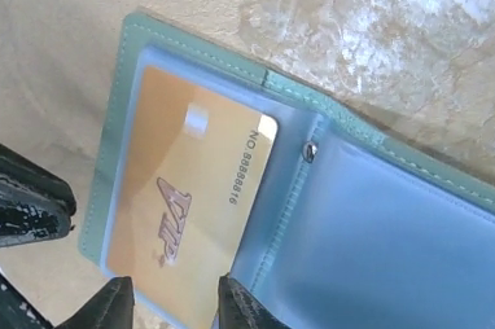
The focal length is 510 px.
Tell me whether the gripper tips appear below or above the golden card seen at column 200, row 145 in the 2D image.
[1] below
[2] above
1
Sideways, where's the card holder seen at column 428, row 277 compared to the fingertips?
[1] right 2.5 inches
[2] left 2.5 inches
1
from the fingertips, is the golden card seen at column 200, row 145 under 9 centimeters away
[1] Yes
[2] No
1
